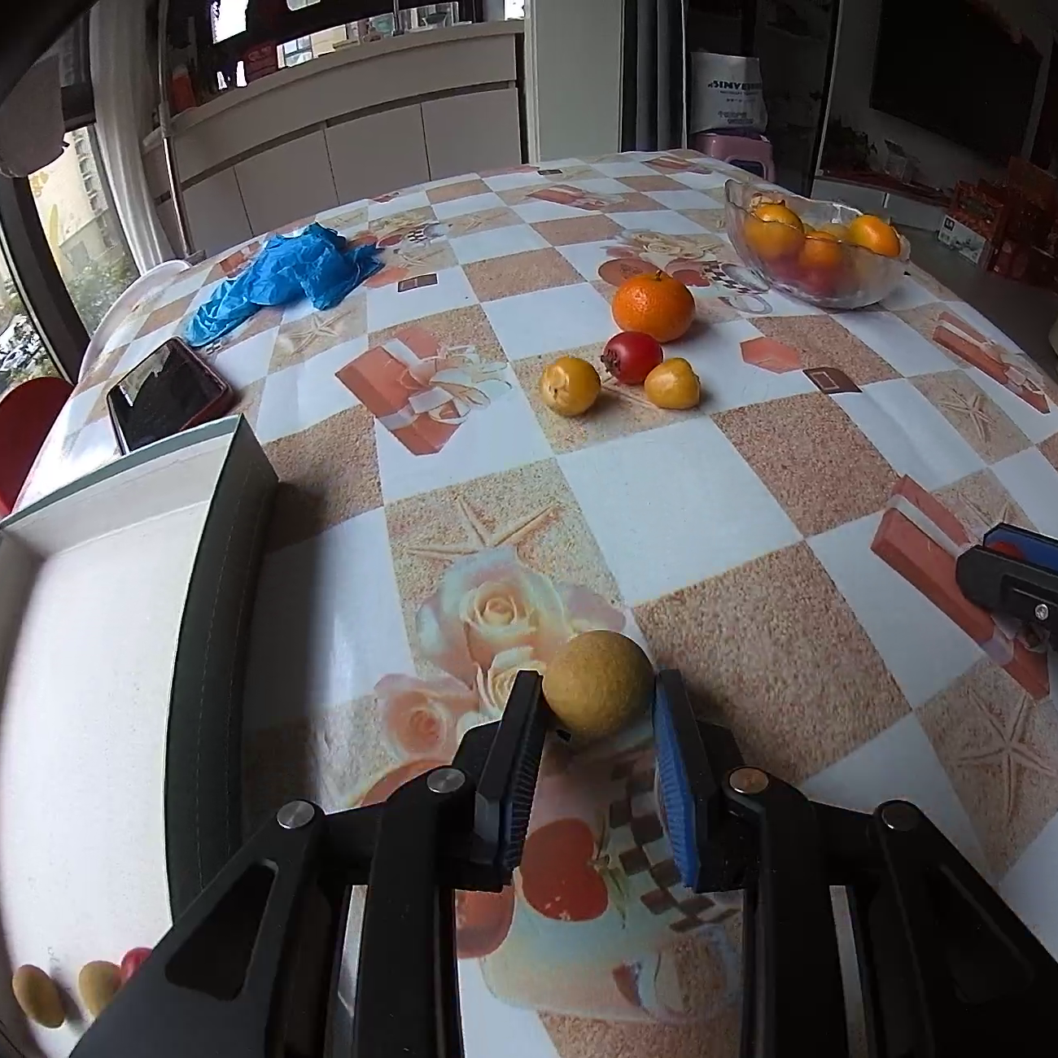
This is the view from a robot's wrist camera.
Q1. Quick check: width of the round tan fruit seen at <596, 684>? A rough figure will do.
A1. 25 mm

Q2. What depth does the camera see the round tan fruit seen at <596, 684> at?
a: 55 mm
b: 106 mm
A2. b

